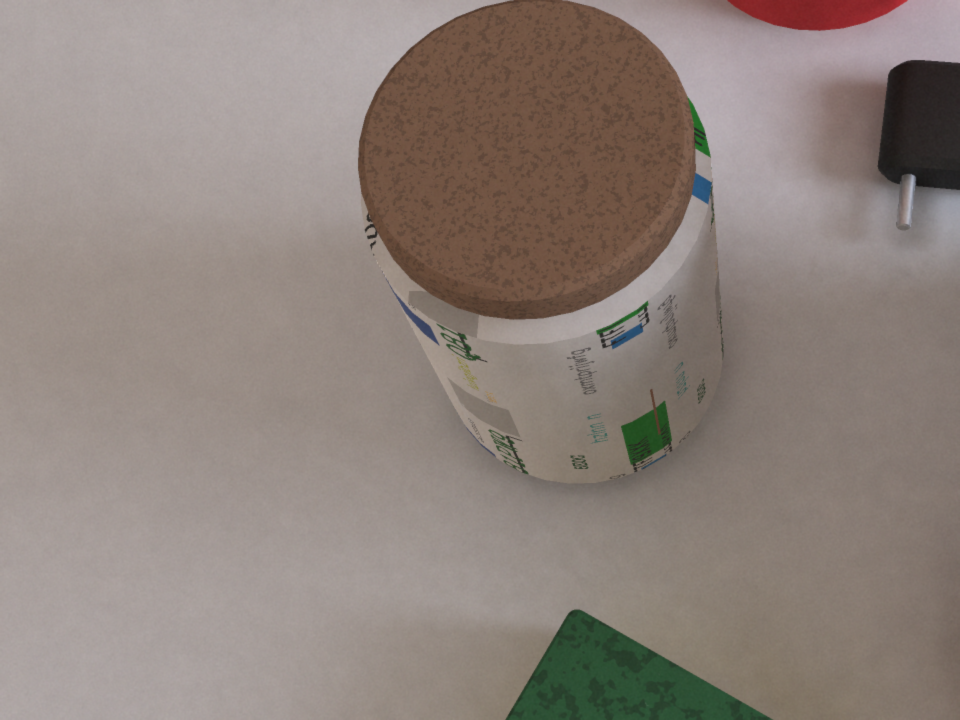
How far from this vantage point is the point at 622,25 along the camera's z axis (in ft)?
1.293

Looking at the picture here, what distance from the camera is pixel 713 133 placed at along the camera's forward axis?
537mm

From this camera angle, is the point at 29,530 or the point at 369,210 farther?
the point at 29,530

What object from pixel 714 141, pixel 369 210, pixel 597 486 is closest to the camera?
pixel 369 210

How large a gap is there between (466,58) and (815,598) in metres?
0.190

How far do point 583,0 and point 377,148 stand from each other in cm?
19.2

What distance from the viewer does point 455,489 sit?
508 millimetres

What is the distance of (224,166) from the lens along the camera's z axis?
1.842ft

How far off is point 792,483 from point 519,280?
0.504 ft

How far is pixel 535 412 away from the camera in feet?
1.437

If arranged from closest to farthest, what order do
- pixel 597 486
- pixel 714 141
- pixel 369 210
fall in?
pixel 369 210
pixel 597 486
pixel 714 141

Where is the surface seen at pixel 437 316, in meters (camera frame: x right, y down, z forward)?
(-0.010, -0.010, 0.396)

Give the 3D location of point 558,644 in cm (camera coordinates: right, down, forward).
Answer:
(2.1, 7.6, 45.1)

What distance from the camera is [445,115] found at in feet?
1.290

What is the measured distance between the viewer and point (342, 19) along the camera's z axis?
575 millimetres

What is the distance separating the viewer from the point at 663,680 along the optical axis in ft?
1.454

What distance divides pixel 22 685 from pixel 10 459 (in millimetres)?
73

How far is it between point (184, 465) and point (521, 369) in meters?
0.159

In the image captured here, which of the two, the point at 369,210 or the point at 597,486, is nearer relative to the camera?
the point at 369,210

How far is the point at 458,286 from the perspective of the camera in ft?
1.241

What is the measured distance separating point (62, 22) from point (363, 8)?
109 millimetres

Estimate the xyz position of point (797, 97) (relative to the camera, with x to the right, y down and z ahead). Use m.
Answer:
(0.101, -0.084, 0.537)
